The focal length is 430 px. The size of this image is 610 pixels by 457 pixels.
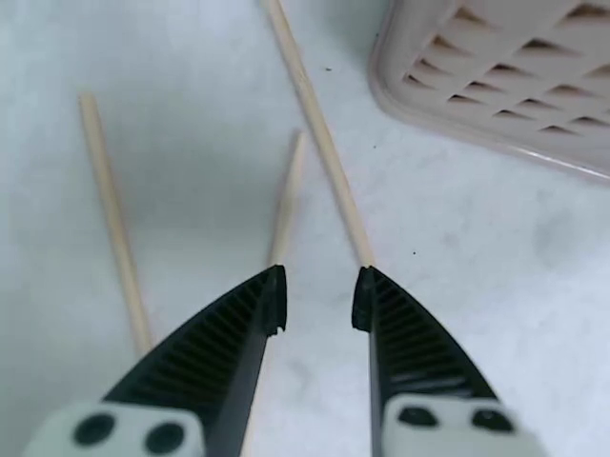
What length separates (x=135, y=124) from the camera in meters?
0.176

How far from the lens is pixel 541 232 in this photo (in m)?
0.177

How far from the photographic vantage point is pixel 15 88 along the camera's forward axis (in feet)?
0.575

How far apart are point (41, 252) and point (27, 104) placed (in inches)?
2.40

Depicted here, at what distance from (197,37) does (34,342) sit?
5.53 inches

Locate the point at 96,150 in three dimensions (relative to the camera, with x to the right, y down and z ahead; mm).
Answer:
(-88, -32, 175)

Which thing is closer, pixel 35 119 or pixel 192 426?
pixel 192 426

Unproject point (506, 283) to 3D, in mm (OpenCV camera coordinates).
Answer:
(79, 22, 177)

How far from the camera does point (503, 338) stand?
6.96 inches

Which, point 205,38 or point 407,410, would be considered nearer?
point 407,410

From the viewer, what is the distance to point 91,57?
17.6 cm

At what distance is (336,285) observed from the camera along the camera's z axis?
0.579ft

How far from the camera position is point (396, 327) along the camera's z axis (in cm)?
10.5

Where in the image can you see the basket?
(505, 76)

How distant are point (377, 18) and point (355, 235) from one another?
0.294 feet

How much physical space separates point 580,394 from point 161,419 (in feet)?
0.573

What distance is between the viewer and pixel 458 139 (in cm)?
17.6
